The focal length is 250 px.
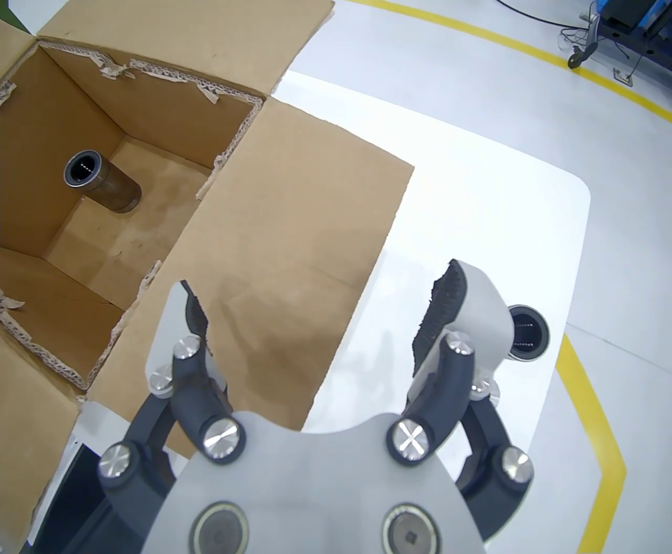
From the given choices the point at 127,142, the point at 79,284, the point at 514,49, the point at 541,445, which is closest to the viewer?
the point at 79,284

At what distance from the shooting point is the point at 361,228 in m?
0.16

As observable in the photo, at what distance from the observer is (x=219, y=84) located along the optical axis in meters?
0.19

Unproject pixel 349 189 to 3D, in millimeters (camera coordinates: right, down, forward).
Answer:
(16, -51, 167)

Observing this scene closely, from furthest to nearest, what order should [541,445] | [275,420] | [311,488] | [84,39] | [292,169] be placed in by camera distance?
[541,445]
[84,39]
[292,169]
[275,420]
[311,488]

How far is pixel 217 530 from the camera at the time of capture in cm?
4.5

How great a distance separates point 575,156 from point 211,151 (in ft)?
5.12

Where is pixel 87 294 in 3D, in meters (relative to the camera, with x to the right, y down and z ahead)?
(-0.288, 0.034, 0.290)

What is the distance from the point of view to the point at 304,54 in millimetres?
1284

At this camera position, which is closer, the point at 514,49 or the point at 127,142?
the point at 127,142

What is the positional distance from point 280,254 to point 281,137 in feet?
0.28

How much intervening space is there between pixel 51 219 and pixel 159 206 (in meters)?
0.15

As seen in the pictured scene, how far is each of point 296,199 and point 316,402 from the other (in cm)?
22.9

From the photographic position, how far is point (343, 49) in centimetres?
128.2

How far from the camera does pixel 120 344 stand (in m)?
0.14

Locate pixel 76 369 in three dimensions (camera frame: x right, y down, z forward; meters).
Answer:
(-0.158, 0.065, 0.148)

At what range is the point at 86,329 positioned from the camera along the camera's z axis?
0.675 ft

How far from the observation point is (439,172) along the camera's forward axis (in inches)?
13.22

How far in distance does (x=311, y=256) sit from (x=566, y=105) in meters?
1.77

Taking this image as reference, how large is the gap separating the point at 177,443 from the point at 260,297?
0.298ft

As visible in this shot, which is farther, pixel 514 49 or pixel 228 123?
pixel 514 49

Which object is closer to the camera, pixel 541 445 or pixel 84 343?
pixel 84 343

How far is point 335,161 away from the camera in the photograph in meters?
0.17
